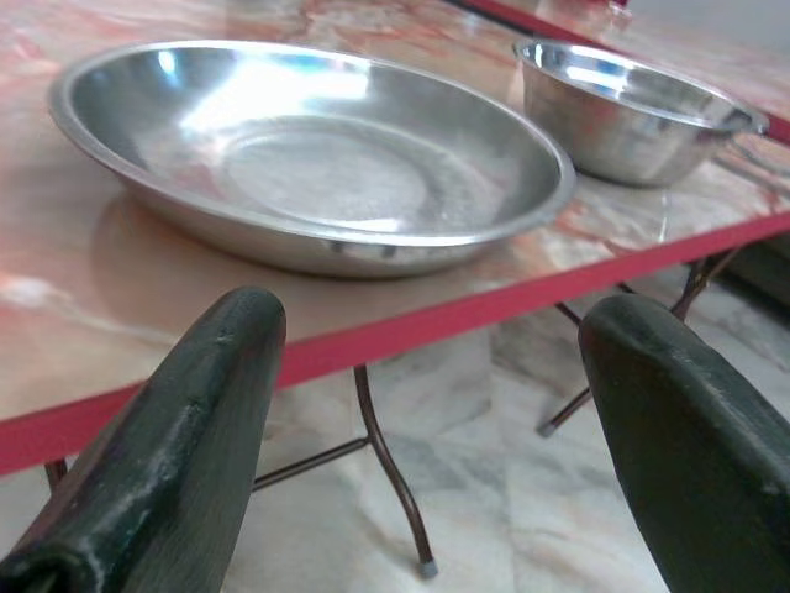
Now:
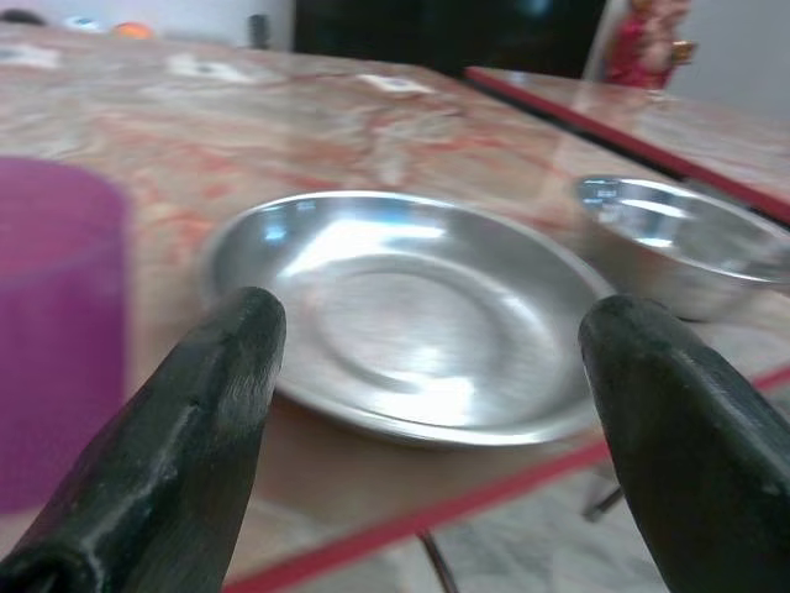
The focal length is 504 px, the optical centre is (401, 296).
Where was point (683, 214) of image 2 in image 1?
[630, 85]
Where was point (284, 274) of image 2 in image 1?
[185, 125]
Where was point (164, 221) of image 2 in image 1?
[45, 76]
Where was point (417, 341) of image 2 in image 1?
[338, 189]
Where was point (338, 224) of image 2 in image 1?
[251, 75]
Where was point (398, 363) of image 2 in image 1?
[316, 206]
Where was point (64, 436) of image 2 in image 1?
out of view
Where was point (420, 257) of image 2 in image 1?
[344, 119]
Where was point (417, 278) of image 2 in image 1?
[342, 136]
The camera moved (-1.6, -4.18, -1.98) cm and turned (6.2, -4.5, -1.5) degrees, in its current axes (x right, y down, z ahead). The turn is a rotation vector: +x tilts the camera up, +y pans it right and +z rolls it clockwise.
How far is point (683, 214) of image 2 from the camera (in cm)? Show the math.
Same point in image 1: (630, 85)
Lens distortion: small
Corrected for the turn = (630, 85) rotated by (-6.2, 4.5, 1.5) degrees = (674, 146)
Shift in y = 146 − 214 = -68 px
Pixels from centre = 146 − 296 = -150 px
Depth = (focal length × move down − pixels from centre × move ahead) ÷ shift = (504 × (-4.18) − (-150) × (-1.98)) ÷ (-68) = (-2106.72 − 297) ÷ (-68) = -2403.72 ÷ (-68) = 35.3 cm
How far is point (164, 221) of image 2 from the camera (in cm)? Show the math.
Same point in image 1: (45, 76)
Lens distortion: small
Corrected for the turn = (45, 76) rotated by (-6.2, 4.5, 1.5) degrees = (118, 139)
Shift in y = 139 − 221 = -82 px
Pixels from centre = 139 − 296 = -157 px
Depth = (focal length × move down − pixels from centre × move ahead) ÷ shift = (504 × (-4.18) − (-157) × (-1.98)) ÷ (-82) = (-2106.72 − 310.86) ÷ (-82) = -2417.58 ÷ (-82) = 29.5 cm
